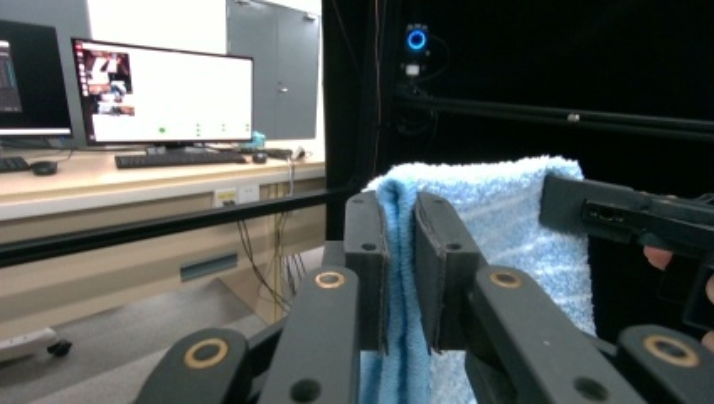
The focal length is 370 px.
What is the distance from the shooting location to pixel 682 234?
0.145 m

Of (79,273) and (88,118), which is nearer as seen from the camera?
(79,273)

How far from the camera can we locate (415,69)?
3.997ft

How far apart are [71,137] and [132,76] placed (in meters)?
0.299

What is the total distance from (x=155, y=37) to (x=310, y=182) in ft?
8.916

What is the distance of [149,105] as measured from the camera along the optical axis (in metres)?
1.362

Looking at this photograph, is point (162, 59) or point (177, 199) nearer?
point (177, 199)

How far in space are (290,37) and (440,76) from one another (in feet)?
12.473

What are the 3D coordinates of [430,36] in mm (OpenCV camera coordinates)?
(237, -542, 1186)

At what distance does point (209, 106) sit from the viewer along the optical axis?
148.1 centimetres

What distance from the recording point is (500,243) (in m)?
0.165

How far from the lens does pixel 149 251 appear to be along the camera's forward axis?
119.6 cm

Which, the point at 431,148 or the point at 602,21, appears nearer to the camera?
the point at 602,21

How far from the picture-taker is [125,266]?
1159mm

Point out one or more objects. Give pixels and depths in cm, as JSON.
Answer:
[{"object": "monitor", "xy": [162, 93], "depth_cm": 137.3}, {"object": "keyboard", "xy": [172, 155], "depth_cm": 138.0}, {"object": "towel", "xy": [512, 228], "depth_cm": 16.8}]

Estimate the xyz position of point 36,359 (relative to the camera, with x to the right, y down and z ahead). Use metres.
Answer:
(-1.188, 0.581, 1.343)

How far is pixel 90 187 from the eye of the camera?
1.027 metres

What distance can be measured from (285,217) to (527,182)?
1.392 m
